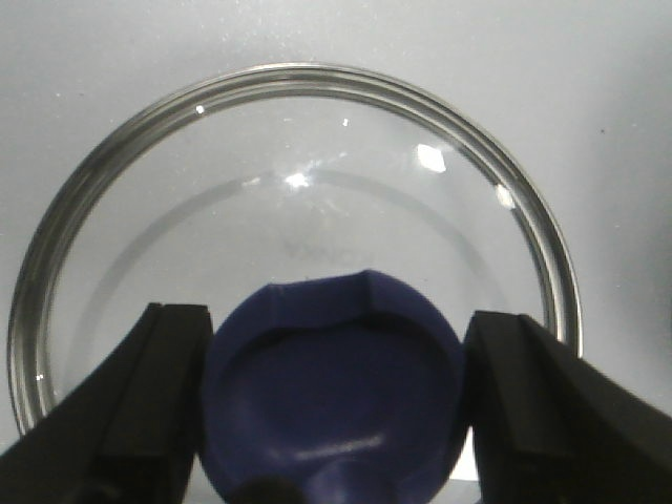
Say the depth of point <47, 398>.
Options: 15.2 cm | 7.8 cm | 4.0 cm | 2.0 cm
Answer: 15.2 cm
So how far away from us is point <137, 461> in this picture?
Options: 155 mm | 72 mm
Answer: 72 mm
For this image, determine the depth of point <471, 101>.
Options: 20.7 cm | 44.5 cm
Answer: 20.7 cm
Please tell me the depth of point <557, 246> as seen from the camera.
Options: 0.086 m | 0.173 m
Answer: 0.173 m
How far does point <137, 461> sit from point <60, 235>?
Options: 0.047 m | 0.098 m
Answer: 0.098 m
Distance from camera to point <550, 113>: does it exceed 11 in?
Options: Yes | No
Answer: No
